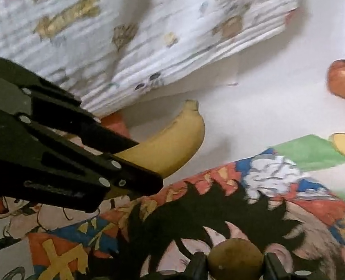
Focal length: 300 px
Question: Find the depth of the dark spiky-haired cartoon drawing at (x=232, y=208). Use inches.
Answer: 10.0 inches

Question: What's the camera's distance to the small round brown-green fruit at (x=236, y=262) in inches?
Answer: 5.0 inches

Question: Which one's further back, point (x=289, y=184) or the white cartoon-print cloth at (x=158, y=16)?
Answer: the white cartoon-print cloth at (x=158, y=16)

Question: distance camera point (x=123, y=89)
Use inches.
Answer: 13.7 inches

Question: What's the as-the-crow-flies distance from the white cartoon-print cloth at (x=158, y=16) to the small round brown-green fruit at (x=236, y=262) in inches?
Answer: 11.1 inches

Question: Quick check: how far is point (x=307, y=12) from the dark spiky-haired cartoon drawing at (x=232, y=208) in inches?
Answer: 12.7 inches

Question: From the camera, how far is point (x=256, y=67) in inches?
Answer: 16.4 inches

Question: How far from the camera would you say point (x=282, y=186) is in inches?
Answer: 10.7 inches

